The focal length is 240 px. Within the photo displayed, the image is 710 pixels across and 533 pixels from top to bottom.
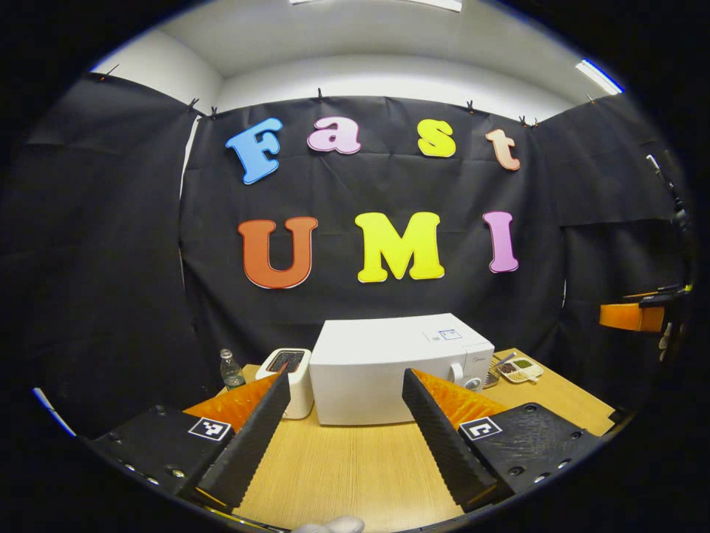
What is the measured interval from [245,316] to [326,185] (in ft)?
2.098

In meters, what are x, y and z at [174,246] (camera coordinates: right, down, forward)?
(-0.672, -0.089, 0.689)

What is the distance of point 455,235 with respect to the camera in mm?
896

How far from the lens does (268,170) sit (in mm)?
818

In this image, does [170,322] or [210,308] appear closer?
[170,322]

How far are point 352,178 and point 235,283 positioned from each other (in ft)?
2.088

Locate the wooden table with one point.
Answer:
[353, 474]

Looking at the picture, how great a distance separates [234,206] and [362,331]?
27.13 inches

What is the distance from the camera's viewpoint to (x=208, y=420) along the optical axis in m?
0.064

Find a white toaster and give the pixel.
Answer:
(291, 370)

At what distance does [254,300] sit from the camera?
0.809 meters

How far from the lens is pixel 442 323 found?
583 mm

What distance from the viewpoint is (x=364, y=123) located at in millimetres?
850

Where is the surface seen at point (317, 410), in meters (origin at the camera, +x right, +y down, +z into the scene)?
(-0.082, 0.364, 0.431)

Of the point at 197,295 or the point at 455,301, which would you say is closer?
the point at 197,295

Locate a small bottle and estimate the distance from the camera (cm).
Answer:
(231, 369), 47.4 cm

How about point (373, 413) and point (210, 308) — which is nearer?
point (373, 413)

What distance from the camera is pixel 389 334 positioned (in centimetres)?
53.6

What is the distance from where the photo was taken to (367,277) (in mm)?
877

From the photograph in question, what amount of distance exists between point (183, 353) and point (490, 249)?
1.332 meters

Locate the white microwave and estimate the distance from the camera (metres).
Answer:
[397, 366], 0.412 metres
